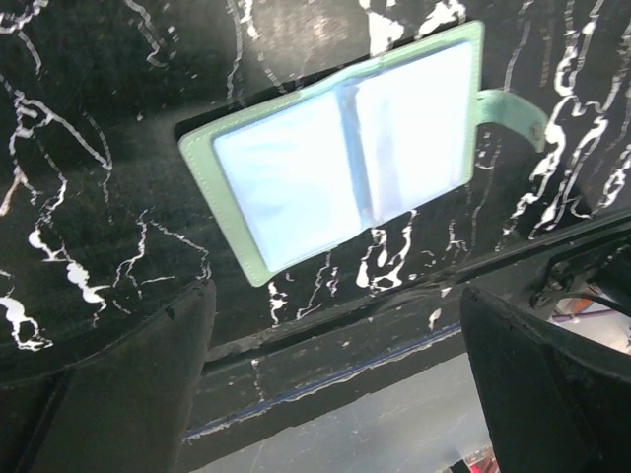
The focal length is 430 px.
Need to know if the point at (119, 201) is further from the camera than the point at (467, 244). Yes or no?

No

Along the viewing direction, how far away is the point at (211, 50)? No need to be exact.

174 mm

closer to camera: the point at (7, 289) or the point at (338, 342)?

The point at (7, 289)

